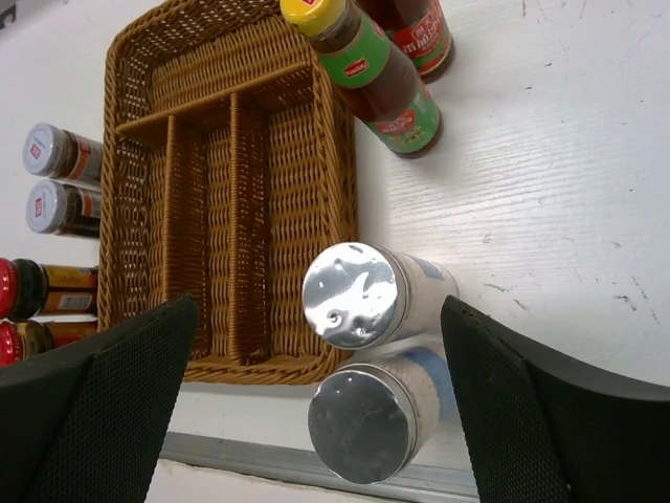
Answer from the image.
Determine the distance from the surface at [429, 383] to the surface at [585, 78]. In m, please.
approx. 0.258 meters
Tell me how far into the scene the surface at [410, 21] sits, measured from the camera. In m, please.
approx. 0.288 meters
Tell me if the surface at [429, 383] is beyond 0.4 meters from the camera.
no
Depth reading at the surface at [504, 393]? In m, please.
approx. 0.096 meters
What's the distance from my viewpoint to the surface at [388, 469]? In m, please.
approx. 0.199 meters
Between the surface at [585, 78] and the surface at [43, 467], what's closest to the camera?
the surface at [43, 467]
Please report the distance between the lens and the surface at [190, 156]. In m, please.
approx. 0.443 meters
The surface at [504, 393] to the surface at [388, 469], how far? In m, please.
approx. 0.126 meters
